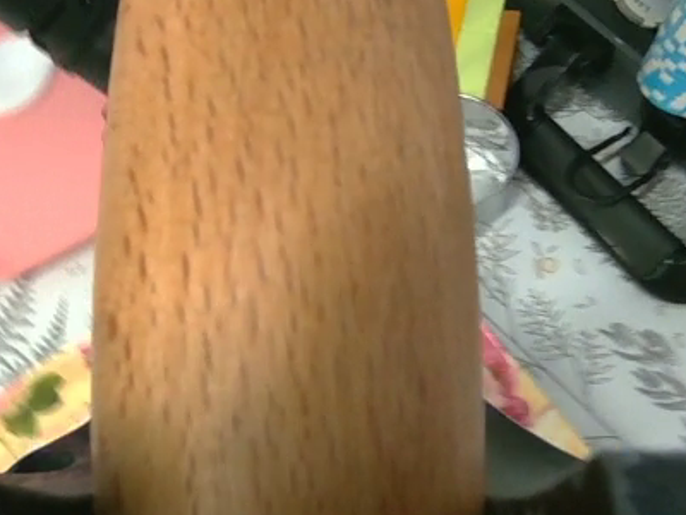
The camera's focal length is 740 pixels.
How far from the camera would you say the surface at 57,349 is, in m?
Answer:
0.373
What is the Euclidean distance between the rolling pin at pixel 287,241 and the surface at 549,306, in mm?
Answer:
313
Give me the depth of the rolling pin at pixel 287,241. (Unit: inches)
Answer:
2.2
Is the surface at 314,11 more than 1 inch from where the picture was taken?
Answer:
Yes
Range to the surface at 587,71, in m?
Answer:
0.365
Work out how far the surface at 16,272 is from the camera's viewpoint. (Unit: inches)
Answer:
15.3
